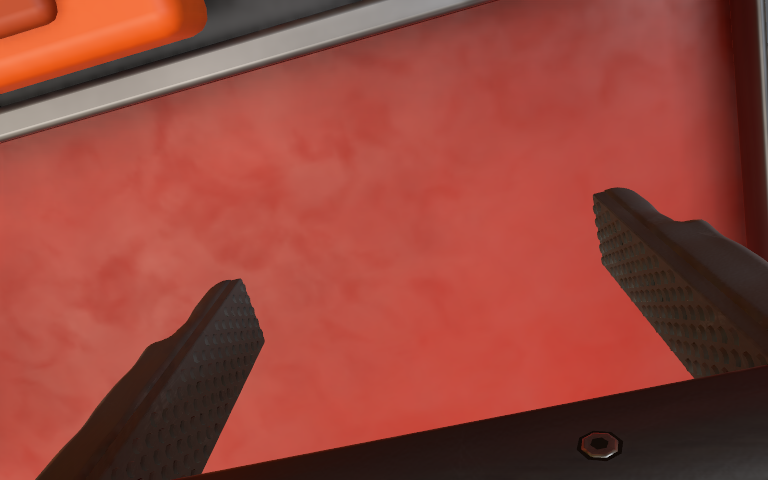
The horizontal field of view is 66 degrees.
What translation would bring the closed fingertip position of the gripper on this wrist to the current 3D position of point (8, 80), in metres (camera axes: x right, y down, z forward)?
(-0.134, -0.062, 0.008)

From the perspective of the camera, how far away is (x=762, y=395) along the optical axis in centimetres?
6.5

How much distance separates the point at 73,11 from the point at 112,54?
0.016 meters

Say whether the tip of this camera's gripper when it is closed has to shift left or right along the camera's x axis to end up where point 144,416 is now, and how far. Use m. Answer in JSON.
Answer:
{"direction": "left", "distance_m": 0.060}

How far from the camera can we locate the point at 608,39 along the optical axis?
0.853 feet

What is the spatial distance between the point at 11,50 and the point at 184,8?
2.19 inches

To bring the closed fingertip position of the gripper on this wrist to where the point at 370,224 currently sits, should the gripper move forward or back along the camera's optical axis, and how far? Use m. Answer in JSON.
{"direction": "forward", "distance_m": 0.109}

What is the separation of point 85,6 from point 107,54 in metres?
0.016

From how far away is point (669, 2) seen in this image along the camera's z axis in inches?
10.00

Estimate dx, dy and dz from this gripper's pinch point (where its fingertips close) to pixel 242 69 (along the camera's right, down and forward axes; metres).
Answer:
(-0.065, -0.075, 0.041)

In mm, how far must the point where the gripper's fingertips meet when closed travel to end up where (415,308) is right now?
127

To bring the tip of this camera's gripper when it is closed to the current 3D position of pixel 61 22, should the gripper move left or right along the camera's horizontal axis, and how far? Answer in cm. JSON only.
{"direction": "left", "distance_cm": 11.1}

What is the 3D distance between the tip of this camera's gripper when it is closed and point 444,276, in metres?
0.119

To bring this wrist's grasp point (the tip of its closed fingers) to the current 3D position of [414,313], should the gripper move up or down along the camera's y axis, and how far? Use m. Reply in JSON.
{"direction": "down", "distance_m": 0.029}

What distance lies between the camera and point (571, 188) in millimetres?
284

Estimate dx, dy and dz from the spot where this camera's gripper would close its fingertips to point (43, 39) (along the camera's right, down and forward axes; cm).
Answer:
(-11.7, -7.3, -0.1)

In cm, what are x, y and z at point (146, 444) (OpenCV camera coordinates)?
(-4.8, 4.1, 11.9)

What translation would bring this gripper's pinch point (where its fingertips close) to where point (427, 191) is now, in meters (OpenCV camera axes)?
(0.010, -0.034, 0.102)

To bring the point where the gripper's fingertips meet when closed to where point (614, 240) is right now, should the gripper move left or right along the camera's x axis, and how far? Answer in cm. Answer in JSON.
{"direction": "right", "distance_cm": 5.1}

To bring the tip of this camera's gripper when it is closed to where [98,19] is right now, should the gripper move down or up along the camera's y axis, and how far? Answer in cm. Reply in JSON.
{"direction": "up", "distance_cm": 7.8}
